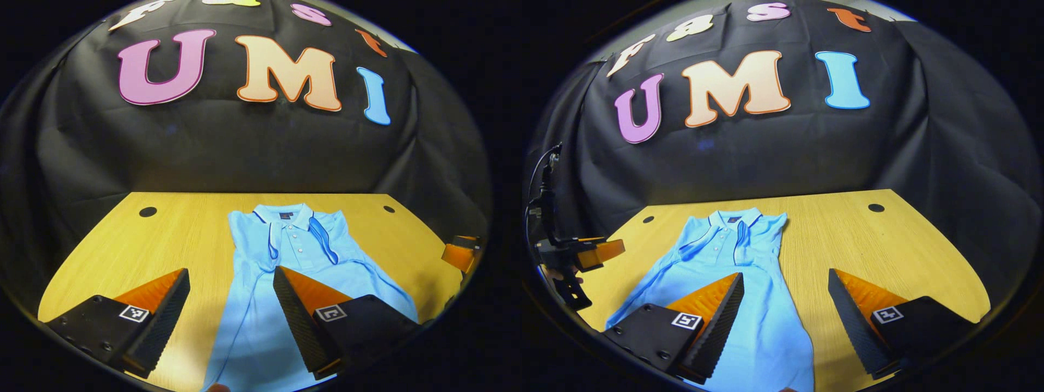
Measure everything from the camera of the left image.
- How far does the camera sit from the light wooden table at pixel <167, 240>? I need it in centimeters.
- 31.6 centimeters.
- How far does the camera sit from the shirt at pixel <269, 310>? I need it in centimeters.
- 20.1 centimeters.
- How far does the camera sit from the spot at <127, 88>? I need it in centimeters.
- 28.8 centimeters.
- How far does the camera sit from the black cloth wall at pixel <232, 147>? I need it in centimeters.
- 46.3 centimeters.
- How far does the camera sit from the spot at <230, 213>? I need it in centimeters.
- 40.5 centimeters.
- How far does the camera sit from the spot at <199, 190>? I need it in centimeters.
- 51.8 centimeters.
